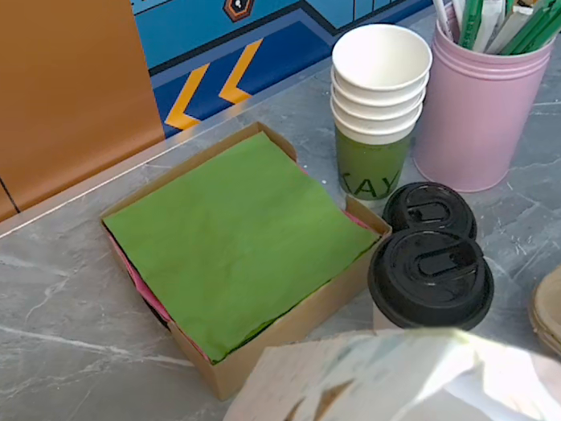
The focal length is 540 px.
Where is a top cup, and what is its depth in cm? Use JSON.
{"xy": [381, 57], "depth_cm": 48.7}
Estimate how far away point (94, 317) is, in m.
0.53
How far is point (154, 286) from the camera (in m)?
0.49
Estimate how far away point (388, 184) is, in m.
0.56
